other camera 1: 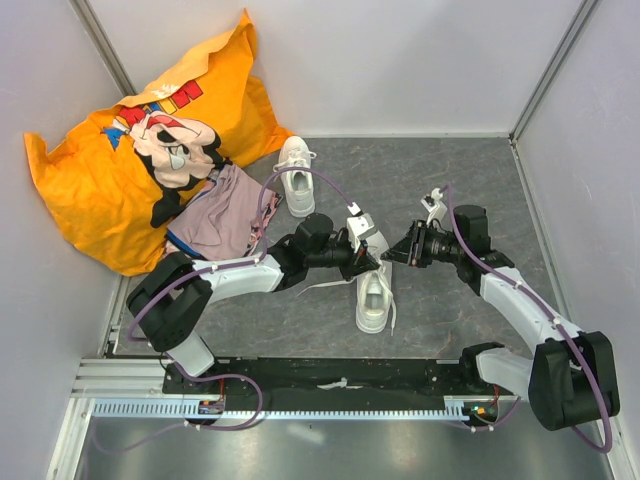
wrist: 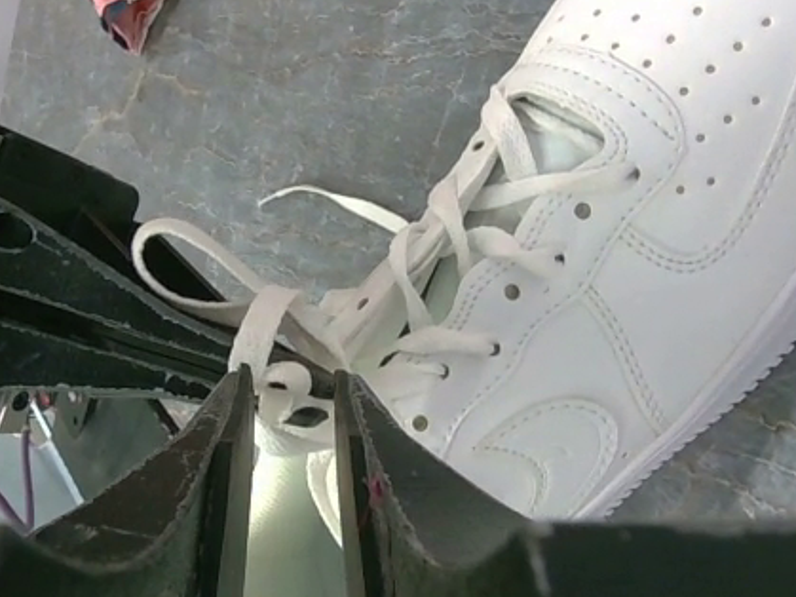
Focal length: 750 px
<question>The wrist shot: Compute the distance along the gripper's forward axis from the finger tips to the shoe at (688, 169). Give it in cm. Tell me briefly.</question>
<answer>5.0cm.</answer>
